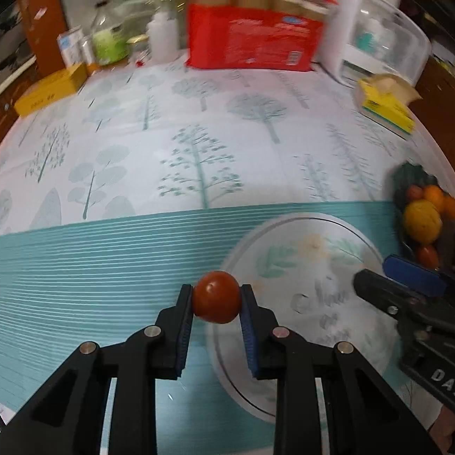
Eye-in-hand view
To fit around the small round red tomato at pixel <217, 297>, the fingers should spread 2.4 centimeters.
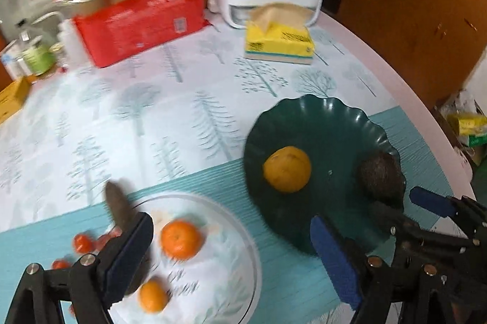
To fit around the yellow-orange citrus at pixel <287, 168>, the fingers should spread 5.3 centimeters.
